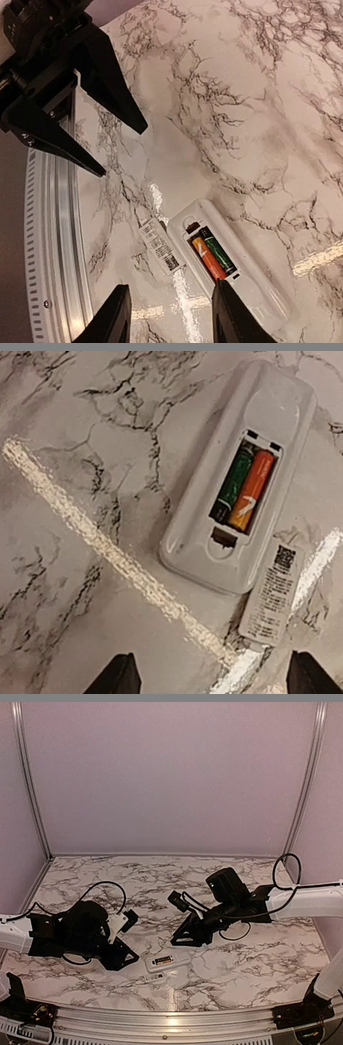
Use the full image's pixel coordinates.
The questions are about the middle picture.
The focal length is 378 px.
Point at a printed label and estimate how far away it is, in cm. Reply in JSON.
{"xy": [273, 591], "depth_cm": 19.0}
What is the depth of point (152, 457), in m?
0.198
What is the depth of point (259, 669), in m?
0.176
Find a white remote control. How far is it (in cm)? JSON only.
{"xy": [268, 418], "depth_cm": 19.8}
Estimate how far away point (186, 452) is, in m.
0.204
